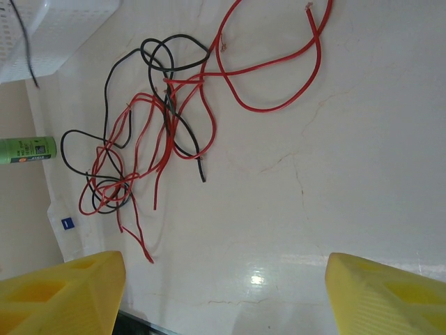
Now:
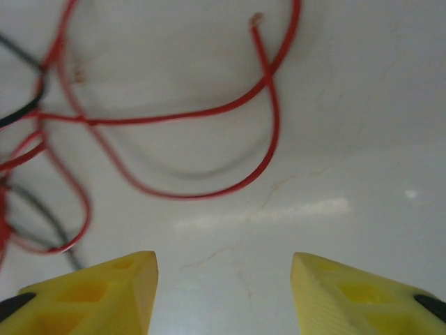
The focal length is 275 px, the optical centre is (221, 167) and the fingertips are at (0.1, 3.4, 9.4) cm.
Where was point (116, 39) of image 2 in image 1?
[243, 30]
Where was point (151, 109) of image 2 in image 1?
[256, 63]
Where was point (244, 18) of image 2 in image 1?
[304, 7]
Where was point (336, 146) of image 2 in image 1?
[357, 72]
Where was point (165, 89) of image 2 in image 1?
[263, 52]
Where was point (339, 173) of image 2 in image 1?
[361, 90]
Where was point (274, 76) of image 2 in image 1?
[320, 35]
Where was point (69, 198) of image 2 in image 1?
[206, 124]
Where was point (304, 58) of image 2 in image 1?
[336, 22]
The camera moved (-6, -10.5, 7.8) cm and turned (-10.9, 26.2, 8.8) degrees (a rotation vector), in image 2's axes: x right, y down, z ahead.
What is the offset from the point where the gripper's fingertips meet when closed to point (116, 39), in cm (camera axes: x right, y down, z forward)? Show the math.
Same point in image 1: (243, 30)
Lens distortion: small
Corrected for the turn = (243, 30) rotated by (10.9, -26.2, -8.8) degrees = (74, -53)
Parallax in y = -53 - 39 = -92 px
Pixels from centre = -53 - 167 = -220 px
Depth = (focal length * move down - pixels from centre * move ahead) / parallax = (275 * (-10.5) - (-220) * 7.8) / (-92) = (-2887.5 - (-1716)) / (-92) = -1171.5 / (-92) = 12.7 cm
Right of the camera = (x - centre x) * depth / focal length = (116 - 221) * 12.7 / 275 = -4.8 cm
Down from the camera = (y - centre y) * depth / focal length = (39 - 167) * 12.7 / 275 = -5.9 cm
Offset = (right, down, depth) - fingertips = (-4.8, -5.9, 12.7) - (0.1, 3.4, 9.4) = (-4.9, -9.3, 3.3) cm
If I closed now, would that point be between the fingertips? no
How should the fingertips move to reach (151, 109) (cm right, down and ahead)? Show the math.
Same point in image 1: (256, 63)
Lens distortion: small
Corrected for the turn = (256, 63) rotated by (10.9, -26.2, -8.8) degrees = (99, -7)
Parallax in y = -7 - 109 = -116 px
Pixels from centre = -7 - 167 = -174 px
Depth = (focal length * move down - pixels from centre * move ahead) / parallax = (275 * (-10.5) - (-174) * 7.8) / (-116) = (-2887.5 - (-1357.2)) / (-116) = -1530.3 / (-116) = 13.2 cm
Right of the camera = (x - centre x) * depth / focal length = (151 - 221) * 13.2 / 275 = -3.4 cm
Down from the camera = (y - centre y) * depth / focal length = (109 - 167) * 13.2 / 275 = -2.8 cm
Offset = (right, down, depth) - fingertips = (-3.4, -2.8, 13.2) - (0.1, 3.4, 9.4) = (-3.5, -6.2, 3.8) cm
If I closed now, would that point be between the fingertips? no
